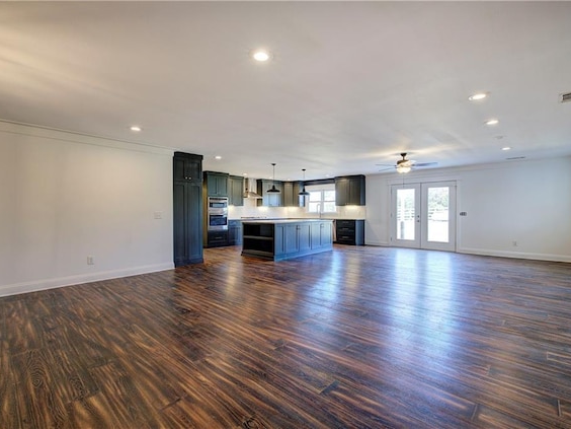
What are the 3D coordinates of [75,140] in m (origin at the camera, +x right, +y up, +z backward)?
(-3.47, 1.22, -4.70)

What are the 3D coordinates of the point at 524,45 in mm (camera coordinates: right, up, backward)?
(1823, 1289, -2223)

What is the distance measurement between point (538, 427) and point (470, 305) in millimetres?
2275

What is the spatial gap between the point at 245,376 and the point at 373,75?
9.18 feet

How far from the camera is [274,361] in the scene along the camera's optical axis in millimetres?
2352

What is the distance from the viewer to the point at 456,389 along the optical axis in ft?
6.59

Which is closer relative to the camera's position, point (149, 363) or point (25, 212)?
point (149, 363)

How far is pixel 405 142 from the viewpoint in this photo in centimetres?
528

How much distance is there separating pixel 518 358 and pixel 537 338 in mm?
614

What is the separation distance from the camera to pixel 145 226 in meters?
5.59

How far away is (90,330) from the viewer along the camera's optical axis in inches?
117

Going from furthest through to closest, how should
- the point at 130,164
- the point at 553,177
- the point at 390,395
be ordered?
the point at 553,177 → the point at 130,164 → the point at 390,395

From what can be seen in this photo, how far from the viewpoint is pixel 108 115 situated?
3810mm

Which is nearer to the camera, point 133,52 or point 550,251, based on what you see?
point 133,52

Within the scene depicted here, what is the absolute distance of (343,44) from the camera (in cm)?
218

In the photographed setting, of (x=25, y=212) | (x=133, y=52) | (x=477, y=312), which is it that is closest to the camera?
(x=133, y=52)

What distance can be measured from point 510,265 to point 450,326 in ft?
15.6

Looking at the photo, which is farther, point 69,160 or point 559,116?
point 69,160

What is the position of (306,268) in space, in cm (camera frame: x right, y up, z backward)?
(43, -114, -613)

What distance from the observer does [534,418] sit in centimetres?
174

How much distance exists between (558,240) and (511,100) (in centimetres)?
564

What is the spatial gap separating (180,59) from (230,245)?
8.03 m

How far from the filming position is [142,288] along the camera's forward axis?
177 inches
